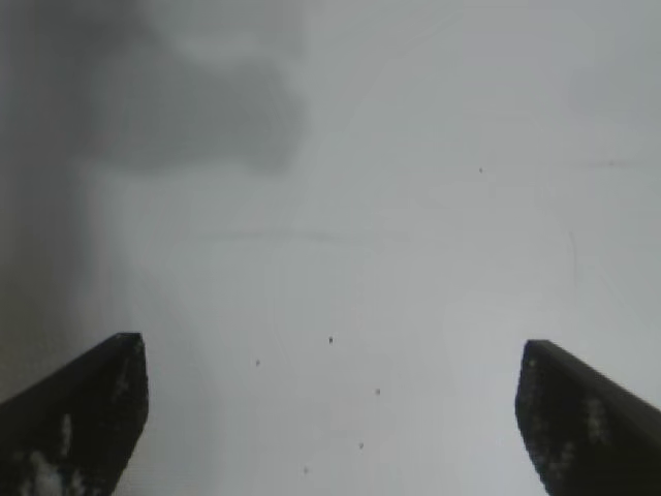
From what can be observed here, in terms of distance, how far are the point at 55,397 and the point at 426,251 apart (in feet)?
0.931

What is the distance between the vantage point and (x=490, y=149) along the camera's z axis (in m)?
0.347

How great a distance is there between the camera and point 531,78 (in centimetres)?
34.5

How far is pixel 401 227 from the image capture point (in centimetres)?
34.7

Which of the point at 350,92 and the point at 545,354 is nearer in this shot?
the point at 545,354

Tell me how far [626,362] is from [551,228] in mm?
100

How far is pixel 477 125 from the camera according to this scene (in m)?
0.347

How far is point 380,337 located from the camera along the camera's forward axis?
0.352 meters

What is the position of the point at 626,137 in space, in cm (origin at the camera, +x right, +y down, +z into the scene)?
(18.8, -6.3, 34.4)

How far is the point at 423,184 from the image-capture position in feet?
1.139

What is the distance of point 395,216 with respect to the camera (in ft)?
1.135

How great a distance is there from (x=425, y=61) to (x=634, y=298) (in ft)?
0.674

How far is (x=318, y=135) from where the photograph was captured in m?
0.347

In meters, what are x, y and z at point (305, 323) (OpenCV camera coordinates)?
(-0.019, 0.058, 0.349)

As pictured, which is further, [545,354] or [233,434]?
[233,434]

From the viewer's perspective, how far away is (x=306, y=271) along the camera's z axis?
342 mm

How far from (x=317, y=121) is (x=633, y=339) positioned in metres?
0.250

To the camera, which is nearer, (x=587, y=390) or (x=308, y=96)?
(x=587, y=390)

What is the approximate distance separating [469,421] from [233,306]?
0.566 ft

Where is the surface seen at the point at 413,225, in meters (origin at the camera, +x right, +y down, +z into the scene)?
(0.052, -0.007, 0.347)
